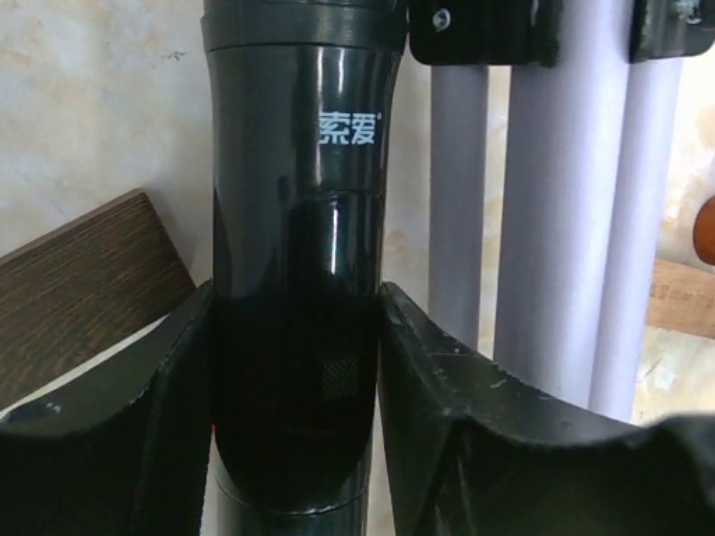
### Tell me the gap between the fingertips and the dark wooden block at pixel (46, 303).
I'd put it at 0.059 metres.

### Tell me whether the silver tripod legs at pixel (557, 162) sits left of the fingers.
No.

